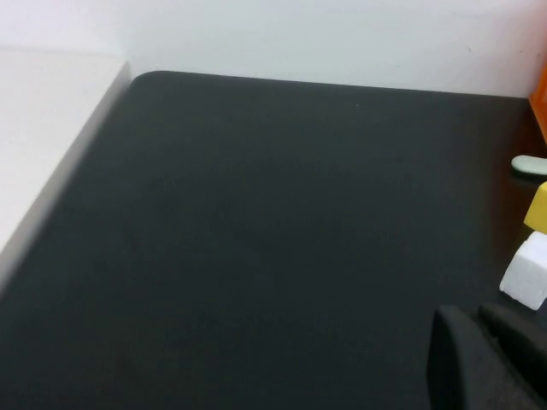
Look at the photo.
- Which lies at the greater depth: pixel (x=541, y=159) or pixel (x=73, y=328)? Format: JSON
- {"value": "pixel (x=541, y=159)"}
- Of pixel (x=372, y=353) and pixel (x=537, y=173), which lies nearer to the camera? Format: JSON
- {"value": "pixel (x=372, y=353)"}
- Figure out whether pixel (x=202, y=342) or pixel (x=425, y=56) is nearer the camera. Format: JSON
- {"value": "pixel (x=202, y=342)"}
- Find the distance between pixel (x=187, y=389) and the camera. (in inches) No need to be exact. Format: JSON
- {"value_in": 11}
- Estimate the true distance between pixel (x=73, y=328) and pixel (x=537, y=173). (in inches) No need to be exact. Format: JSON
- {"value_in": 15}
